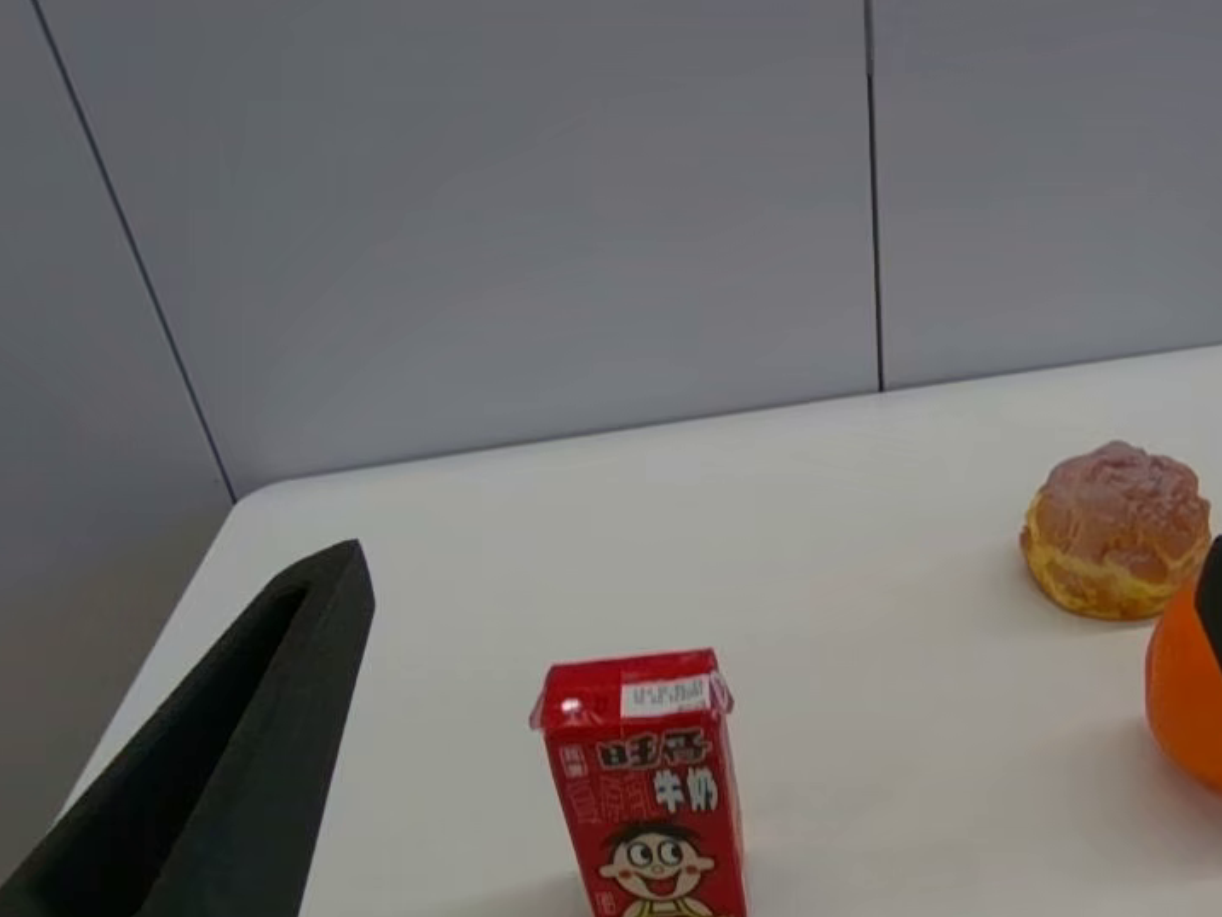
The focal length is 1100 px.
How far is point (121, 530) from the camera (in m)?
0.680
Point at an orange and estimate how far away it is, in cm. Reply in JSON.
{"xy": [1197, 726], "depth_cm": 34.4}
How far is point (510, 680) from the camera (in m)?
0.471
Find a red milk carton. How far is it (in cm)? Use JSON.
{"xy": [628, 713], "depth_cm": 30.5}
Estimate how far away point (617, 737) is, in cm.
30.5
